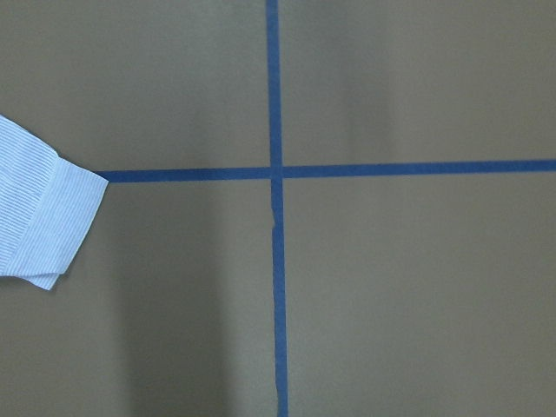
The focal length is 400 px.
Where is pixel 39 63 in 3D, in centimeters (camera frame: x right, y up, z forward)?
(-19.6, 11.8, 32.8)

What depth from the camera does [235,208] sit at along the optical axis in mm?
334

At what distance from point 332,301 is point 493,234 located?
0.145m

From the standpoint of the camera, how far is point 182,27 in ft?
1.073

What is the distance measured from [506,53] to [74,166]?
367 millimetres

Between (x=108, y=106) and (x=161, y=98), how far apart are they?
0.145ft

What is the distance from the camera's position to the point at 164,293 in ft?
1.104

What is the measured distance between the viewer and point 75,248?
0.334 metres

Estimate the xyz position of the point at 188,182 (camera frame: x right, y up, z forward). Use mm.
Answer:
(-75, 20, 333)

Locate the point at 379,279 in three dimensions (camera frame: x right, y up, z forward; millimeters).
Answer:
(84, -61, 337)

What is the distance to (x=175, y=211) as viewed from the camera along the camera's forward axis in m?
0.334

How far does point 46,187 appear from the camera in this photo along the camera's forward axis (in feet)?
1.088

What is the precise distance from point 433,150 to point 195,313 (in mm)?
240

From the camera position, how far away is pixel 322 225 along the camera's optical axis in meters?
0.335

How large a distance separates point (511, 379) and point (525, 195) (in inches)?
6.20

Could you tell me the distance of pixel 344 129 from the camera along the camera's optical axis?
33.1 centimetres

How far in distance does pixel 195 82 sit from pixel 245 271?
0.528 feet

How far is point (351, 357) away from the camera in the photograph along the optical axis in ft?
1.115
